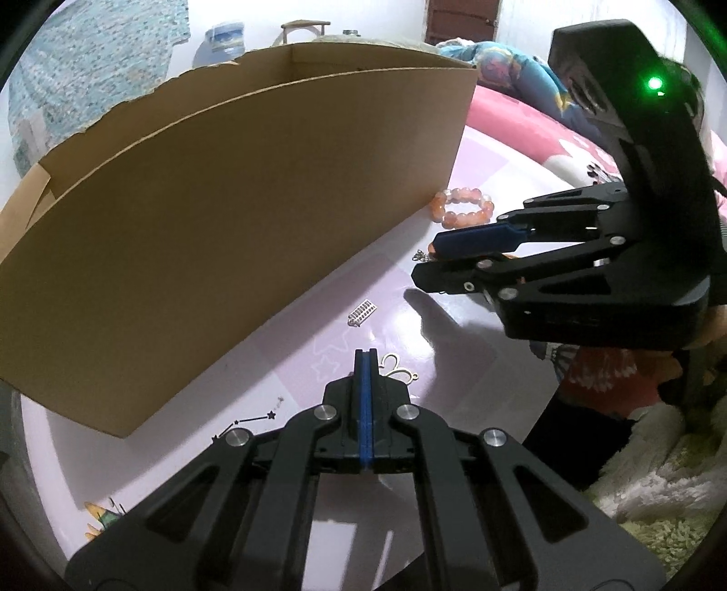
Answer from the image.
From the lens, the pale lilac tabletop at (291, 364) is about 13 cm away.
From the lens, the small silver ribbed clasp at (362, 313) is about 15 cm away.
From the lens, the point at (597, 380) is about 12 cm away.
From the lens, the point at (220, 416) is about 11 cm away.
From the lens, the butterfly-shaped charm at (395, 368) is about 13 cm away.
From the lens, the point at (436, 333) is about 15 cm away.
